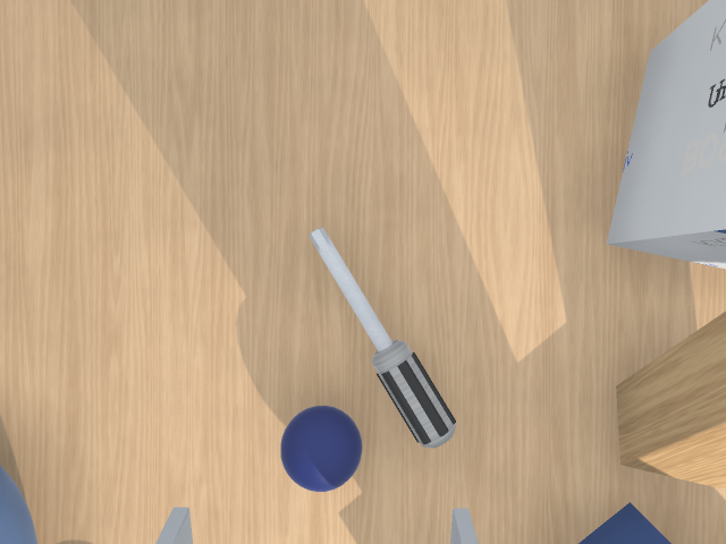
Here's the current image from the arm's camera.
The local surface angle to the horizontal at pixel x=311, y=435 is 35 degrees.
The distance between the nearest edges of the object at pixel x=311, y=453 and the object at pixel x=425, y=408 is 23 millimeters.
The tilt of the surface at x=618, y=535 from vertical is 0 degrees.
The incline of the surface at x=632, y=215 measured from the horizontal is 90 degrees.
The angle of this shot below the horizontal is 86 degrees.
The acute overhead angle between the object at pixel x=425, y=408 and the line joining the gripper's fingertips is 58 degrees.
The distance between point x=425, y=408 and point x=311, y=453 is 62 millimeters.
